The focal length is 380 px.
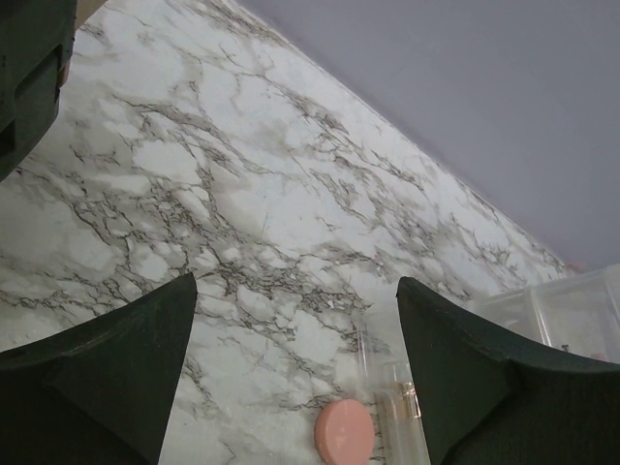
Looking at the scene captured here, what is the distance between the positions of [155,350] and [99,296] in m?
0.19

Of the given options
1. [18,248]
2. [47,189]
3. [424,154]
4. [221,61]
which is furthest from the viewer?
[424,154]

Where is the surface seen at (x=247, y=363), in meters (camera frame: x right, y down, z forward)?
(-0.054, 0.104, 0.310)

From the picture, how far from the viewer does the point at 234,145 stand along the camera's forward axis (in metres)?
0.38

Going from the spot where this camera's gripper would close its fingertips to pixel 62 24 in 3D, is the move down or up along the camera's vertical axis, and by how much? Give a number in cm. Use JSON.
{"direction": "up", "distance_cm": 9.8}

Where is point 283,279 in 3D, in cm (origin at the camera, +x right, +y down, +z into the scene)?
(-2.8, 4.0, 35.9)

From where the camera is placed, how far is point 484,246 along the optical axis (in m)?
0.60

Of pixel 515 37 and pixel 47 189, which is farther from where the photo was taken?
pixel 515 37

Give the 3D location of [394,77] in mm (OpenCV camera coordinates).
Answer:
(111, -218, 514)

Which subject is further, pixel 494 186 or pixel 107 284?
pixel 494 186

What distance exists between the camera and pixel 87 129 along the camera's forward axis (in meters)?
0.30

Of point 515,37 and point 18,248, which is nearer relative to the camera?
point 18,248

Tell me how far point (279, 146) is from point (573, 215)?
551 mm

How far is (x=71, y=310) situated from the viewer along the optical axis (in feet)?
0.83

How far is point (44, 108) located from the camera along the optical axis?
0.555 feet

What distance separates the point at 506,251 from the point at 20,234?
2.112ft

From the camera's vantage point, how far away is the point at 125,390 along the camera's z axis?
93mm

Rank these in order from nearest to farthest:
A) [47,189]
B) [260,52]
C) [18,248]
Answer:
1. [18,248]
2. [47,189]
3. [260,52]

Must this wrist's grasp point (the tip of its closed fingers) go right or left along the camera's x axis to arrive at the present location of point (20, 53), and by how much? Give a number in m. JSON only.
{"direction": "left", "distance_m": 0.089}

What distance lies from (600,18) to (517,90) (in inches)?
4.13

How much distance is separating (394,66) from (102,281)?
43.4cm

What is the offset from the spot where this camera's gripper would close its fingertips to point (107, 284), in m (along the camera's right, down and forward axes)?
(-0.142, 0.015, 0.122)

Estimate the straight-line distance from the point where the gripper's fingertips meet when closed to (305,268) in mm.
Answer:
230

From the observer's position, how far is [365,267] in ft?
1.40

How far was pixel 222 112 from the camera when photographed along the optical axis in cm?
38.8

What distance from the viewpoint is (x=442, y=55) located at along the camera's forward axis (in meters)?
0.48

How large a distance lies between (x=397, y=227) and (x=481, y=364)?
0.42 m
